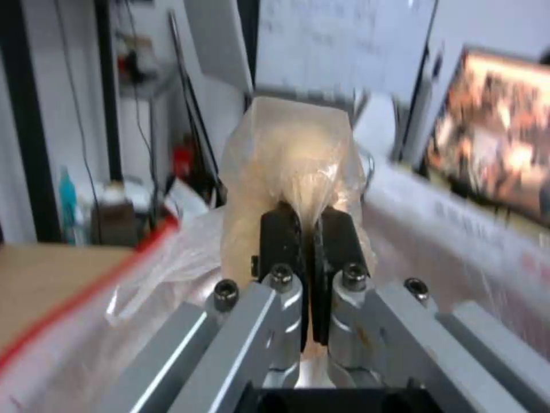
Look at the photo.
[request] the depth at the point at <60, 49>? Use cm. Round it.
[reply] Depth: 94 cm.
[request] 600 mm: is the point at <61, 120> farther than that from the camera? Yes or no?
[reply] Yes.
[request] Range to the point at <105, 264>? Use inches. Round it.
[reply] It's about 25 in away.
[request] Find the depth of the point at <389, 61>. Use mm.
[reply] Close to 2759 mm.
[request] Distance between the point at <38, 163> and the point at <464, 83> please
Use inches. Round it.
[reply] My estimate is 58 in.
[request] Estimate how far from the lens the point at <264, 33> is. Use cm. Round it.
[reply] I'd say 245 cm.
